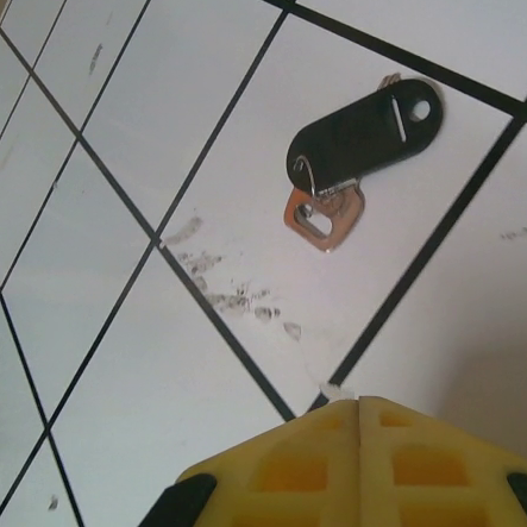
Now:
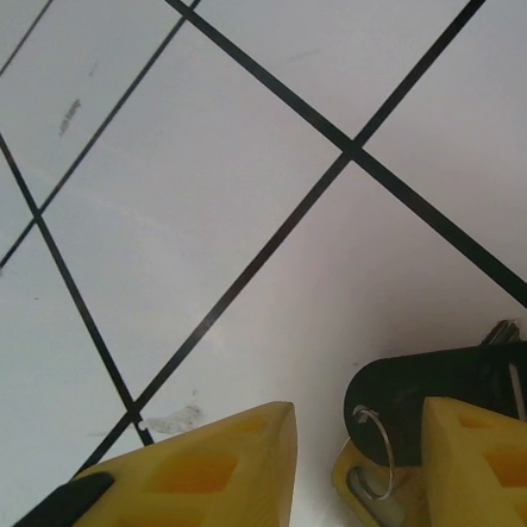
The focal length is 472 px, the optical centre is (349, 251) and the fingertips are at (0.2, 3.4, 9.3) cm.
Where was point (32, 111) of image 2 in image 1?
[68, 64]
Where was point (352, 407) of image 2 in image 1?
[294, 160]
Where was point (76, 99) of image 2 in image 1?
[99, 43]
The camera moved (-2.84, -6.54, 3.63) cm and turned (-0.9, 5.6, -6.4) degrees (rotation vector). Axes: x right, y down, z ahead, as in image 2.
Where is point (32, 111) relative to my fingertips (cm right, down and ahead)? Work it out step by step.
Match in image 1: (68, 64)
Lens distortion: small
With the camera's turn undone = (68, 64) rotated by (0.9, -5.6, 6.4) degrees = (25, 8)
Parallax in y = 8 - 111 = -103 px
Pixels from centre = 8 - 251 = -243 px
Depth = (focal length * move down - pixels from centre * move ahead) / parallax = (472 * (-6.54) - (-243) * 3.63) / (-103) = (-3086.88 - (-882.09)) / (-103) = -2204.79 / (-103) = 21.4 cm
Right of the camera ≈ -14.5 cm
Down from the camera ≈ -6.5 cm
Offset = (right, down, depth) - fingertips = (-14.5, -6.5, 21.4) - (0.2, 3.4, 9.3) = (-14.7, -9.9, 12.1) cm
Between the fingers? no
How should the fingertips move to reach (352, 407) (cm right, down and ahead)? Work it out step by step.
Match in image 1: (294, 160)
Lens distortion: small
With the camera's turn undone = (294, 160) rotated by (0.9, -5.6, 6.4) degrees = (258, 143)
Parallax in y = 143 - 407 = -264 px
Pixels from centre = 143 - 251 = -108 px
Depth = (focal length * move down - pixels from centre * move ahead) / parallax = (472 * (-6.54) - (-108) * 3.63) / (-264) = (-3086.88 - (-392.04)) / (-264) = -2694.84 / (-264) = 10.2 cm
Right of the camera = (x - centre x) * depth / focal length = (352 - 349) * 10.2 / 472 = 0.1 cm
Down from the camera = (y - centre y) * depth / focal length = (407 - 251) * 10.2 / 472 = 3.4 cm
Offset = (right, down, depth) - fingertips = (0.1, 3.4, 10.2) - (0.2, 3.4, 9.3) = (-0.1, 0.0, 0.9) cm
Between the fingers? maybe
